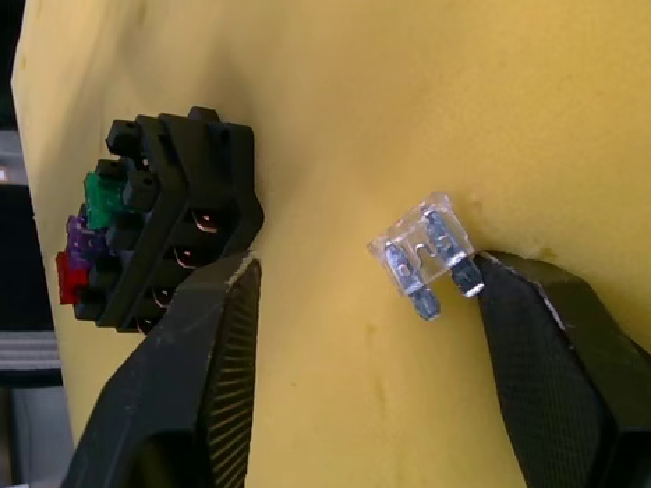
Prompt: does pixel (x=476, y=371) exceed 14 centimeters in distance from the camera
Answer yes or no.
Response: No.

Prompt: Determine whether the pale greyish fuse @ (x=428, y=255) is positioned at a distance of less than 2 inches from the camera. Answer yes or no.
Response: No.

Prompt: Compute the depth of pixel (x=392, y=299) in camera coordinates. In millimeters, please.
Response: Around 113 millimeters.

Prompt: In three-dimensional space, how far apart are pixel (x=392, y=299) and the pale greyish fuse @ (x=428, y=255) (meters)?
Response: Around 0.017 meters.

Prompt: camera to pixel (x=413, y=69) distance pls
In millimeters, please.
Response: Around 109 millimeters.

